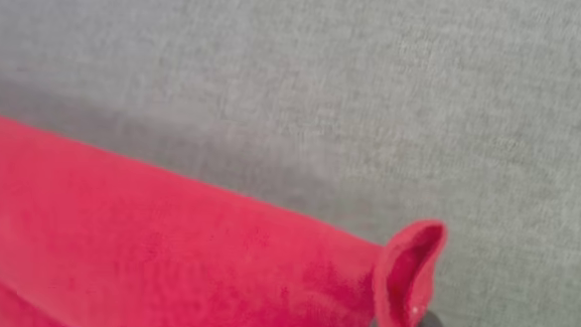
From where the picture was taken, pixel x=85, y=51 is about 211 mm away.
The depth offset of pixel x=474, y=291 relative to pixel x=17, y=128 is -39 mm.
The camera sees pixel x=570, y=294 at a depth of 138 mm.
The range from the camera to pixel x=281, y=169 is 174 mm.
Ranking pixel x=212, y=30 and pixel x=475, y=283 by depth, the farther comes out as pixel x=212, y=30.
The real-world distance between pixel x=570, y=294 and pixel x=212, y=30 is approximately 158 mm.
